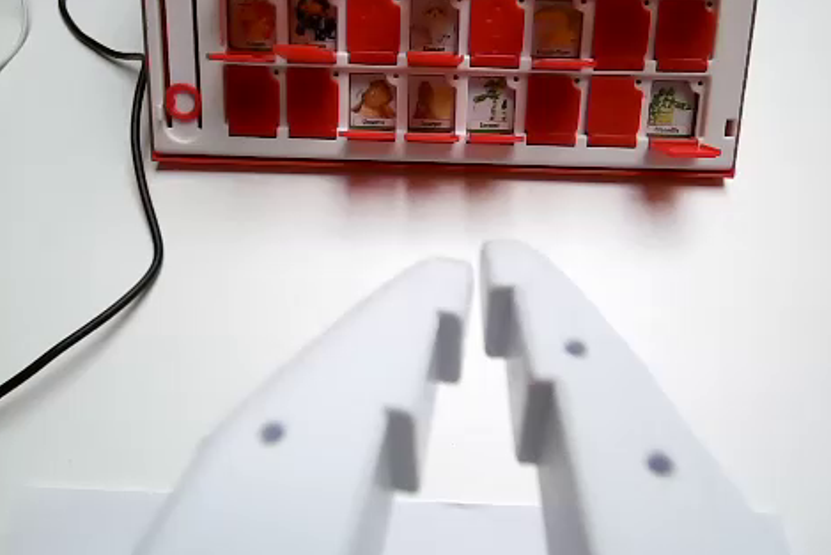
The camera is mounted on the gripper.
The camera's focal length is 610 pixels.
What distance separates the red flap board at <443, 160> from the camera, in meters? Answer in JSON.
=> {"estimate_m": 0.328}
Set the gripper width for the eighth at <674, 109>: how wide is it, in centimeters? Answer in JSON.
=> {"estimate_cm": 2.4}
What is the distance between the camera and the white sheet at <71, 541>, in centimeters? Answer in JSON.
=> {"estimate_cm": 22.8}
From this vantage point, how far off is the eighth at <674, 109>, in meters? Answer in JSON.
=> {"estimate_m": 0.324}
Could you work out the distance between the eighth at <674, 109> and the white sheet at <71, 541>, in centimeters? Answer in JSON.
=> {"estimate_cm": 33.2}
